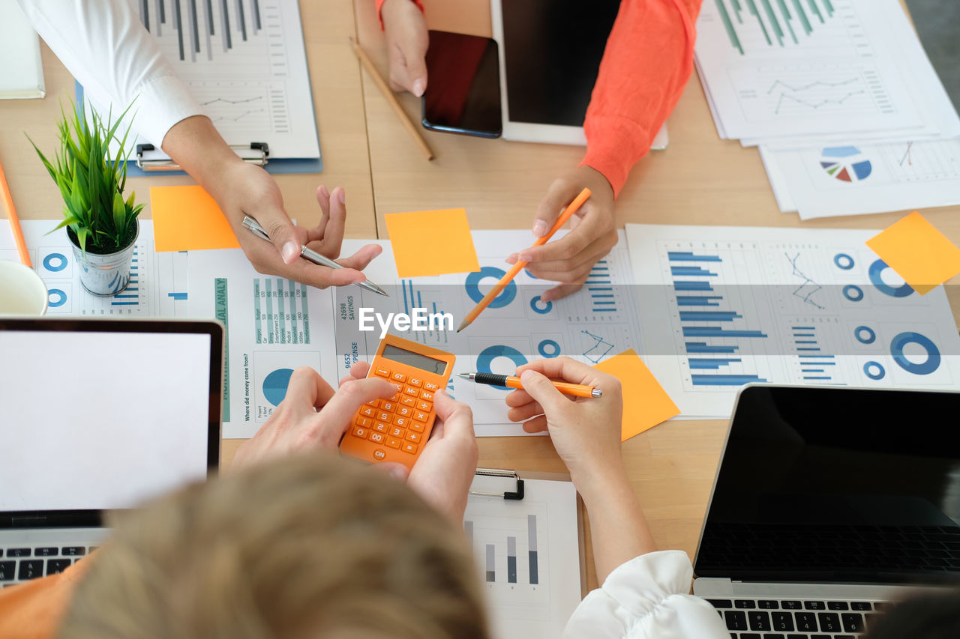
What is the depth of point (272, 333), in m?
0.840
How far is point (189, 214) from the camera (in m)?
0.895
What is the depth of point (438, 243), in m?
0.941
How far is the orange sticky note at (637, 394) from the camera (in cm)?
88.0
